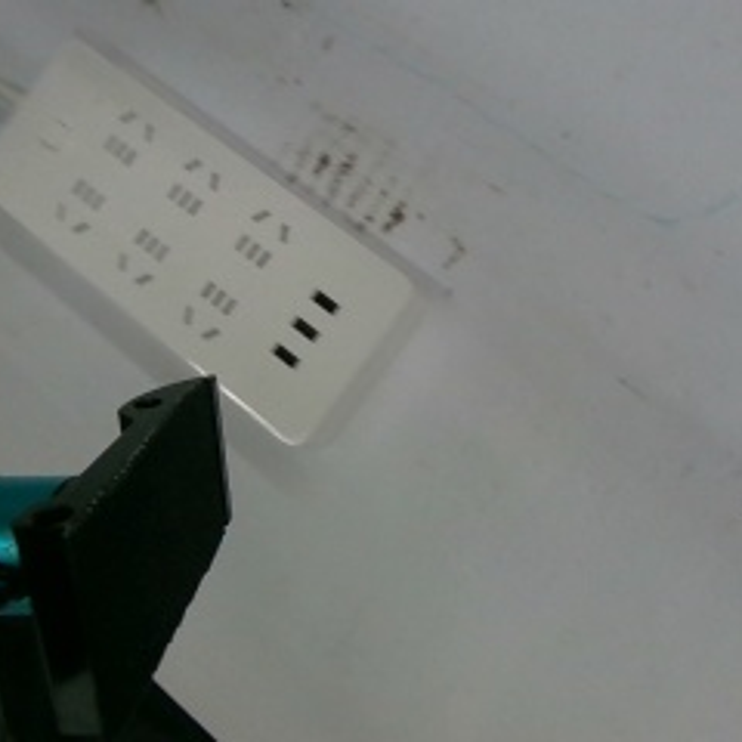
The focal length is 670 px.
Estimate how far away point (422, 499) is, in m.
0.294
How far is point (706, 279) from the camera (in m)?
0.281
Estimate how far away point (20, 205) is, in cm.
31.3
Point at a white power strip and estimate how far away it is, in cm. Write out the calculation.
Pixel: (239, 276)
Opposite edges: (132, 317), (255, 162)
Span in the image = √((255 - 132)² + (317 - 162)²) = 198 px
True span ≈ 8.7 cm
Distance = focal length · true span / span in the image = 670 · 8.7 / 198 = 29.4 cm
